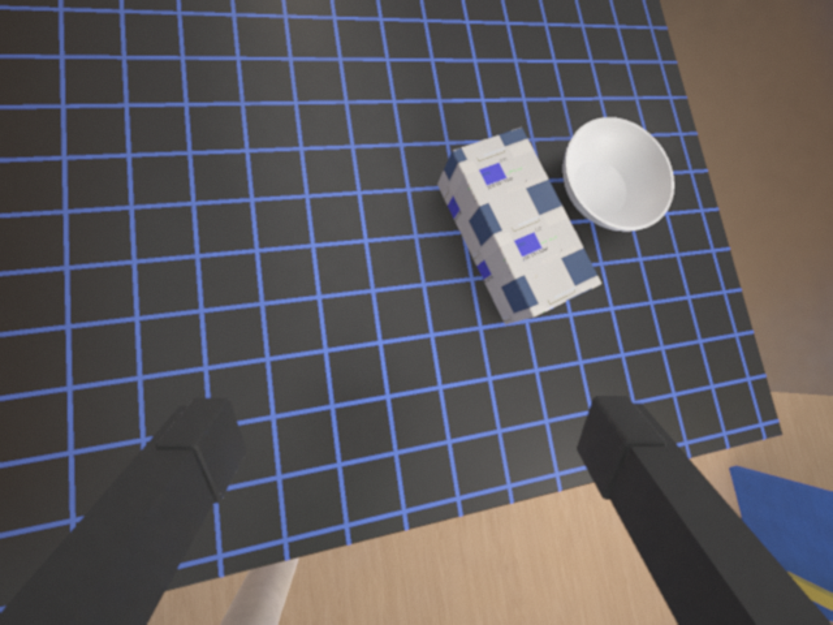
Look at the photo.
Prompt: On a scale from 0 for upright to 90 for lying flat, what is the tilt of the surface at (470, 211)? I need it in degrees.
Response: 0°.

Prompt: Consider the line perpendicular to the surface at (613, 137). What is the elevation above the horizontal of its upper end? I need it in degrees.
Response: 40°.

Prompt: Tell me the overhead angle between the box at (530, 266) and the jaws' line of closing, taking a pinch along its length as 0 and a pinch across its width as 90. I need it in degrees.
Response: 65°.

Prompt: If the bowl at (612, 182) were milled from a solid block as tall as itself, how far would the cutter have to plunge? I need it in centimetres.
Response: 2.9 centimeters.

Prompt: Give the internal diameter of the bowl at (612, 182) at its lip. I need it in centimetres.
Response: 11.1 centimeters.

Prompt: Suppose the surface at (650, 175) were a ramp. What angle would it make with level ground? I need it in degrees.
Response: 49°.

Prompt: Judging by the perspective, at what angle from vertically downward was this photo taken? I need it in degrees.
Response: 13°.

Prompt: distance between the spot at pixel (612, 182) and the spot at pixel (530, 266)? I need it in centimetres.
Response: 17.4 centimeters.

